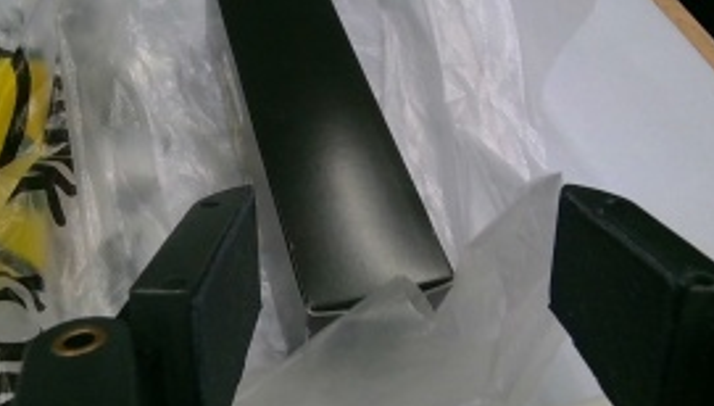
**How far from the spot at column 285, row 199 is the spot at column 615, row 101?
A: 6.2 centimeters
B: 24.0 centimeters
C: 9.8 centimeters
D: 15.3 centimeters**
B: 24.0 centimeters

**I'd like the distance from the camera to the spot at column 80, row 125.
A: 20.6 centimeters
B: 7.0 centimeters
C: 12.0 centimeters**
A: 20.6 centimeters

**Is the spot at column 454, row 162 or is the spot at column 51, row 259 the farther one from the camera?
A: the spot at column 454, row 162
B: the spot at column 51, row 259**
A: the spot at column 454, row 162

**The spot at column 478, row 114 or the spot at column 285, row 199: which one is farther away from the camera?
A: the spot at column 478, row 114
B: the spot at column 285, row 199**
A: the spot at column 478, row 114

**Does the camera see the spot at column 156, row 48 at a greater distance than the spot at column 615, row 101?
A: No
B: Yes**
A: No

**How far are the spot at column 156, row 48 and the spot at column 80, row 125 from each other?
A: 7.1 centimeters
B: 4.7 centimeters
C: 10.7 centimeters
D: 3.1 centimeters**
A: 7.1 centimeters

